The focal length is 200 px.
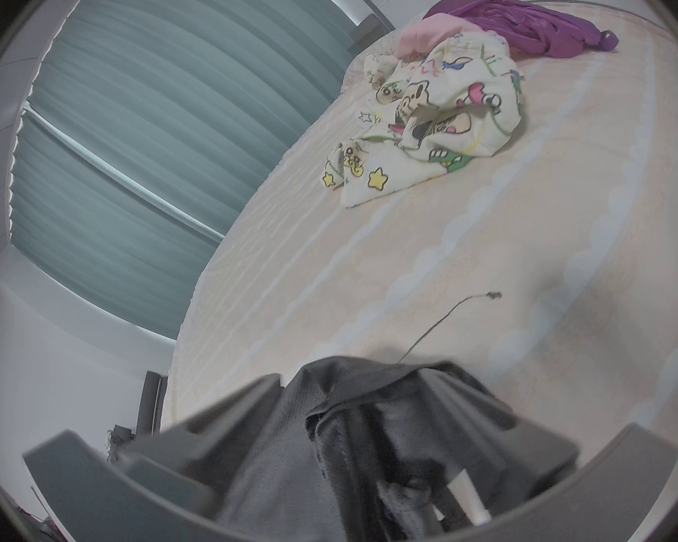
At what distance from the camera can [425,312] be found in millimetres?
118

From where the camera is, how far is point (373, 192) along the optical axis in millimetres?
198

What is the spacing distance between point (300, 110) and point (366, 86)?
0.832m

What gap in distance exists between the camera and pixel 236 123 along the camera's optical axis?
104.7cm

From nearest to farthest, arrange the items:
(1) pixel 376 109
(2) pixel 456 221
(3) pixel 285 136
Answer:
(2) pixel 456 221, (1) pixel 376 109, (3) pixel 285 136

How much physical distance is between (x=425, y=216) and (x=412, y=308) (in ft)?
0.245

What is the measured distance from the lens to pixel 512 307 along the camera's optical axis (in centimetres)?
8.4

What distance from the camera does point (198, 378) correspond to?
0.392 metres

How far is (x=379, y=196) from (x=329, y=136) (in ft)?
1.328

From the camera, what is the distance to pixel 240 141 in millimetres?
1128

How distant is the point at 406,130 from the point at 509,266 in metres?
0.156

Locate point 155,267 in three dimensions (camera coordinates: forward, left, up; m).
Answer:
(1.425, 1.606, 0.031)

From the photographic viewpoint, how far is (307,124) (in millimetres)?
1181

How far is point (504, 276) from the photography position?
0.093m

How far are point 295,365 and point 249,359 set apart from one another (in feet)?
0.357

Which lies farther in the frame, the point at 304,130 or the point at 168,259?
the point at 168,259

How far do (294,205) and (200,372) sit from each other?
17.16 inches

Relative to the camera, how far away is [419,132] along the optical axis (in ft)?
0.524

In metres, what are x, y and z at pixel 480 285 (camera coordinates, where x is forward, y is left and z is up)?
(0.101, -0.080, -0.008)

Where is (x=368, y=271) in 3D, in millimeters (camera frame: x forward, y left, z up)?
(168, -24, -1)

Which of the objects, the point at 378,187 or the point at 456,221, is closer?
the point at 456,221

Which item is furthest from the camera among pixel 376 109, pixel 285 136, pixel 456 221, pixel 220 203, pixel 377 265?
pixel 220 203
